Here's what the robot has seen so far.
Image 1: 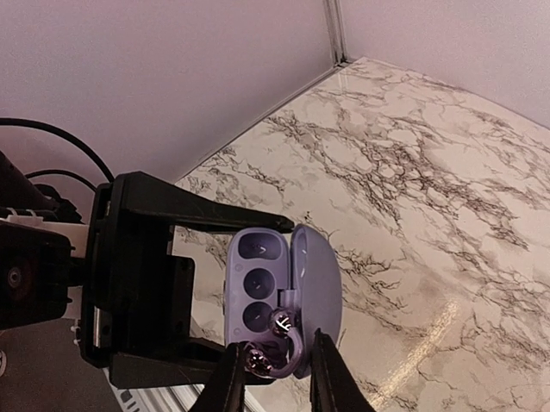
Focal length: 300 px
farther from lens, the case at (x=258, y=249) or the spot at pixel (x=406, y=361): The spot at pixel (x=406, y=361)
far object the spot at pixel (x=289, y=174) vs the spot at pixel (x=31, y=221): The spot at pixel (x=289, y=174)
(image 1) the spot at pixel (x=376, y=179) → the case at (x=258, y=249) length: 14 in
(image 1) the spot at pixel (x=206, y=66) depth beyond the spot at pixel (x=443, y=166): 5 in
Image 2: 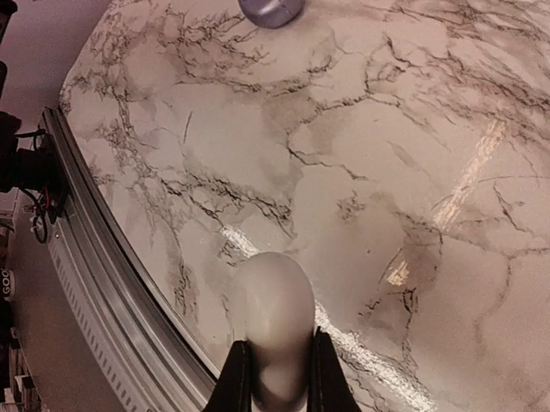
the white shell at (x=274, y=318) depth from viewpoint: 3 in
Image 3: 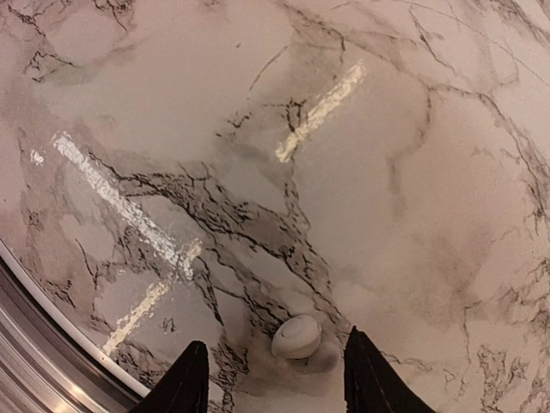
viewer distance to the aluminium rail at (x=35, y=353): 4 in
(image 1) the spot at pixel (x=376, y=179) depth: 18 in
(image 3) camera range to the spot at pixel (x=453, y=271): 4 in
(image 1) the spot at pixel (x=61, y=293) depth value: 4 in
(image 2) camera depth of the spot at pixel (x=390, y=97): 6 in
